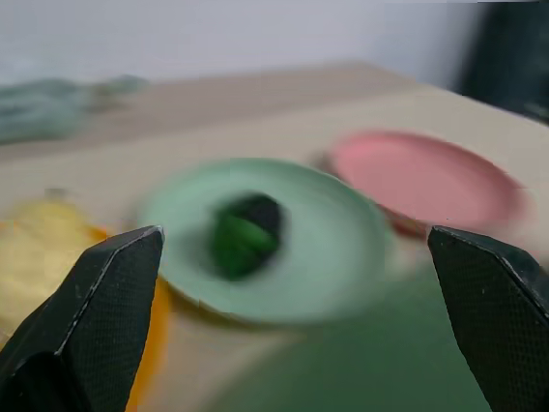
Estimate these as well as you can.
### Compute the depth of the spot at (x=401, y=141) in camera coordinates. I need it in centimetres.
47.5 centimetres

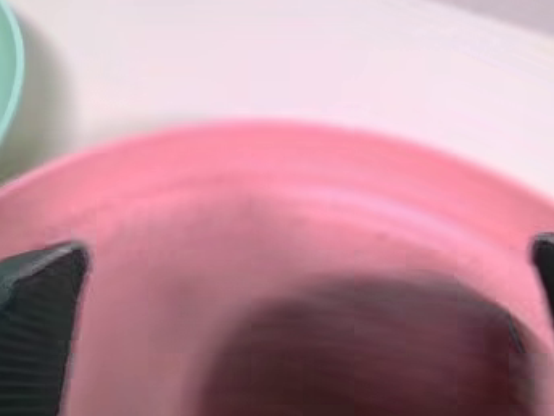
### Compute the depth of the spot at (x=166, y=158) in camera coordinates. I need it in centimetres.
17.3 centimetres

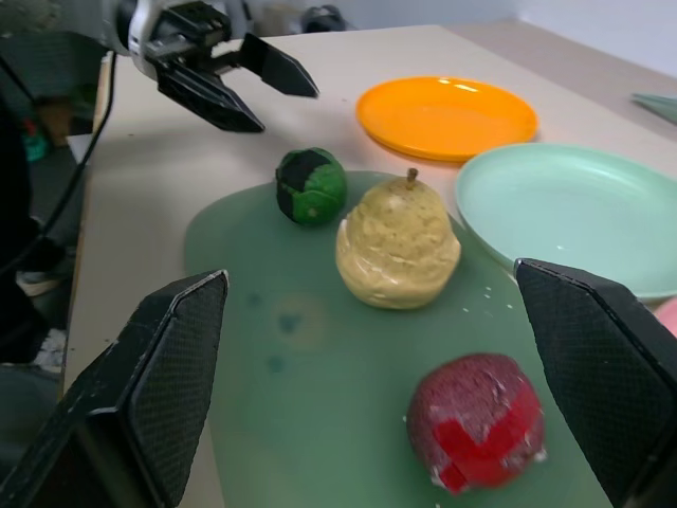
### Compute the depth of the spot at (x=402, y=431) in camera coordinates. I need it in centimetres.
20.5 centimetres

